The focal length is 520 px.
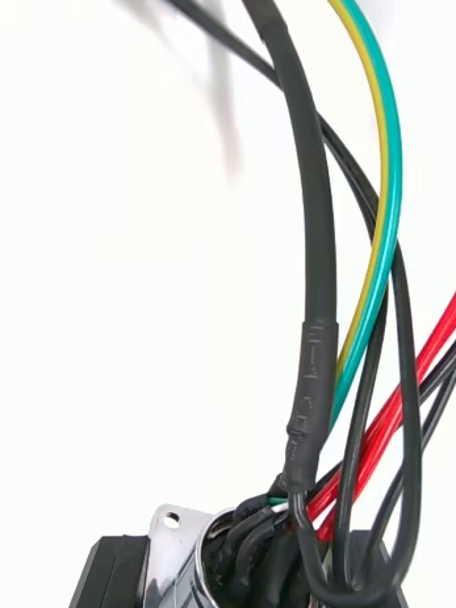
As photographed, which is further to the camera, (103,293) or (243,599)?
(103,293)

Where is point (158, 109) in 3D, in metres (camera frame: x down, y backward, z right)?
(-0.055, -0.147, -0.019)

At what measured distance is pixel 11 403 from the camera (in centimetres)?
17.6

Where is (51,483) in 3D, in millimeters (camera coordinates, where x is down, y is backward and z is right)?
(66, -188, -64)

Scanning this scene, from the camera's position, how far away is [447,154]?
0.502ft

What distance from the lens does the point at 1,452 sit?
0.183 m

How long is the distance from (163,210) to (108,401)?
2.69 inches

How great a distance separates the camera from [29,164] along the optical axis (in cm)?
15.1

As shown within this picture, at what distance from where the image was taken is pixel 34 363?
0.172m

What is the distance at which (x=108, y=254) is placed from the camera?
0.160m

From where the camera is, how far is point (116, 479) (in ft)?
0.618

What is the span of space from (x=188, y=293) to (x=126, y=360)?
3.1 centimetres

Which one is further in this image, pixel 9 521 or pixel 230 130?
pixel 9 521

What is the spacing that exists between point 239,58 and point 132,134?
0.037 meters

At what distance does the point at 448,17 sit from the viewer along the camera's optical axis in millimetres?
141

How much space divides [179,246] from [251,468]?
0.087 m

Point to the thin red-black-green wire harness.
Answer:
(312, 344)
